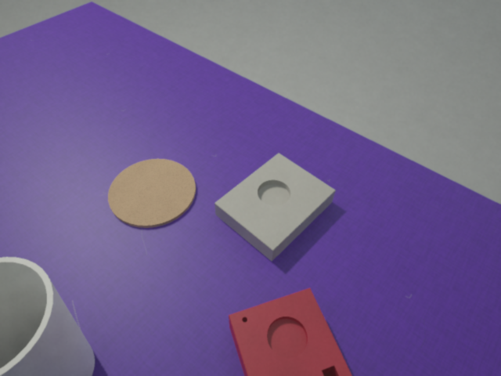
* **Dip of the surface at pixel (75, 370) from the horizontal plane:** 84°
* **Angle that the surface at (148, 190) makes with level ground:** 0°
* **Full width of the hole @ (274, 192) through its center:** 3.2cm
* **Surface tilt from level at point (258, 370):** 0°
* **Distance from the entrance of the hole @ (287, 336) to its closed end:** 0.5cm
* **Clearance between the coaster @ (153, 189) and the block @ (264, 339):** 11.6cm
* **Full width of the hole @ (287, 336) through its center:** 2.9cm
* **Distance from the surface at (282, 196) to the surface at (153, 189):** 13.2cm
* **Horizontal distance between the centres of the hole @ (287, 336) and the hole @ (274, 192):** 13.7cm
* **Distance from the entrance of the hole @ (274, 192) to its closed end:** 0.7cm
